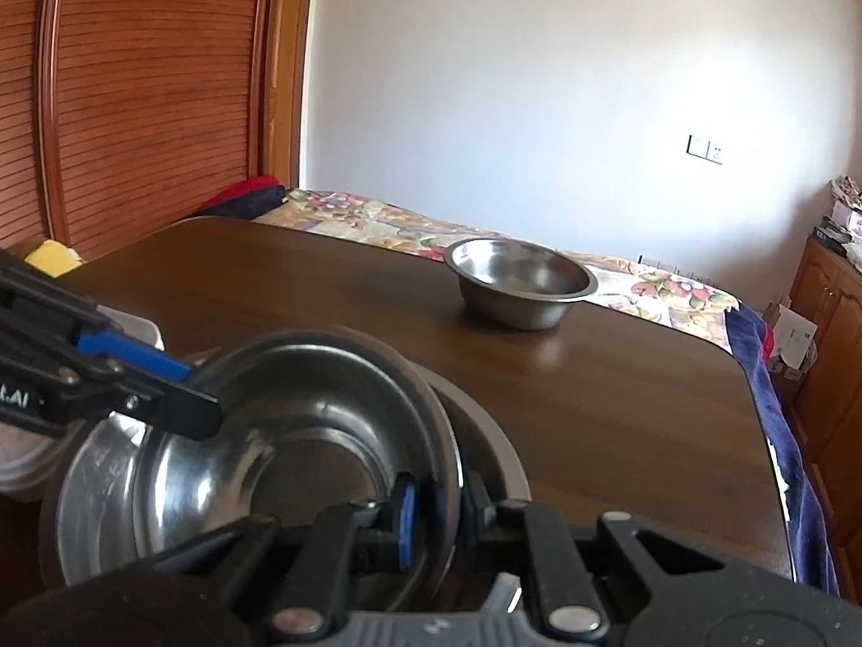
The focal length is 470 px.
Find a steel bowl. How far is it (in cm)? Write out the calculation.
Position in the image: (537, 304)
Endpoints: (450, 266), (578, 300)
Apparent size = sqrt((578 - 450)**2 + (300 - 266)**2) = 132 px
Actual size ~ 10.2 cm
Distance from the camera = focal length * actual size / apparent size = 470 * 10.2 / 132 = 36.3 cm
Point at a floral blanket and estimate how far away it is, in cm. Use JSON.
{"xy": [664, 298], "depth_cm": 114.0}
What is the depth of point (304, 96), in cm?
203.4
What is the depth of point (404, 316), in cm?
37.0
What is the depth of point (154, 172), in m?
0.930
